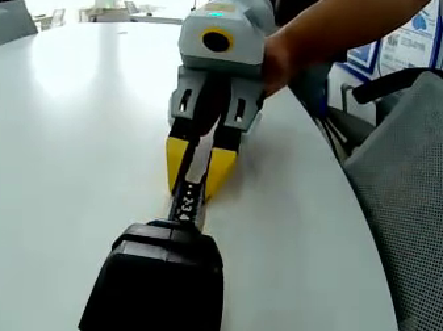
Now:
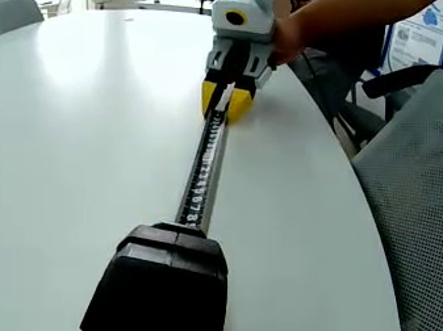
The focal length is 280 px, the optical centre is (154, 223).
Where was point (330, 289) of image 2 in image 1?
[325, 289]
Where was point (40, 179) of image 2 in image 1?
[36, 187]
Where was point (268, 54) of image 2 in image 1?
moved
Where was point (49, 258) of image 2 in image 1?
[46, 263]
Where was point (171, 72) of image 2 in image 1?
[163, 84]
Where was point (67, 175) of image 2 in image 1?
[63, 183]
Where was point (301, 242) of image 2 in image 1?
[294, 244]
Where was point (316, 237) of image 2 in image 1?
[308, 239]
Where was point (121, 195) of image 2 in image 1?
[116, 202]
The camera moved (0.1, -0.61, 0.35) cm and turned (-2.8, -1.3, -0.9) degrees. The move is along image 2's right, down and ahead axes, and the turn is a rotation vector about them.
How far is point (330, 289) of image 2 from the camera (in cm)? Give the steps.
In image 1: (325, 289)
Lens distortion: too large to triangulate
Depth ≈ 17.5 cm
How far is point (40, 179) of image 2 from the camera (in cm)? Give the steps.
In image 1: (36, 187)
Lens distortion: too large to triangulate
Depth ≈ 23.8 cm
